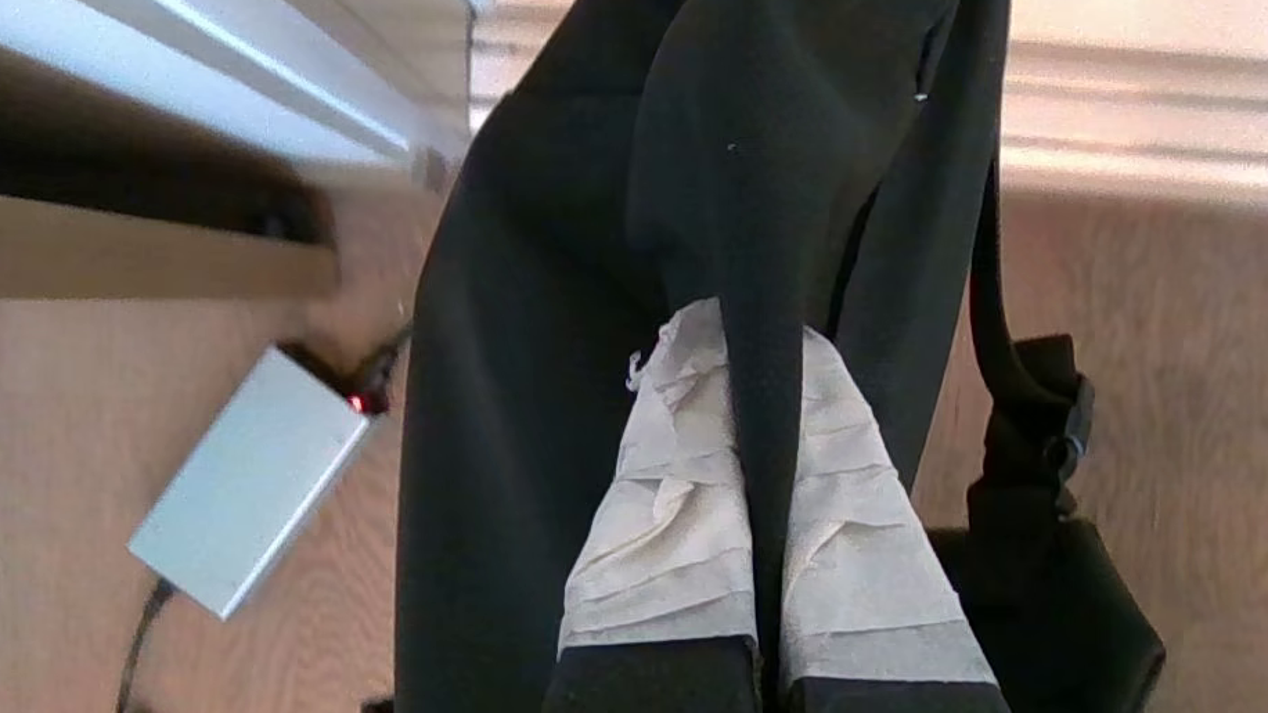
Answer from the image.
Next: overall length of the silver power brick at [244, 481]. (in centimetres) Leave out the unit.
21.1
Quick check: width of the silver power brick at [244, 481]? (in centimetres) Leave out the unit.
10.7
